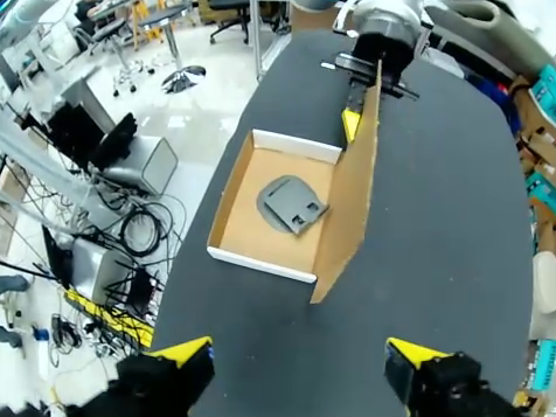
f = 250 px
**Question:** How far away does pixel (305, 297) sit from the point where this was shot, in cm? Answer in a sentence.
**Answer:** Its depth is about 30.9 centimetres.

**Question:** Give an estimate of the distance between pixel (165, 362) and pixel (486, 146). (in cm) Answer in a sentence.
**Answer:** It's about 69.6 centimetres.

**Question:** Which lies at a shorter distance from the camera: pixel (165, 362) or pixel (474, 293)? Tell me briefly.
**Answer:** pixel (165, 362)

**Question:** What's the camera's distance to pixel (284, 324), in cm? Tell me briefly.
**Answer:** 29.6 centimetres from the camera.

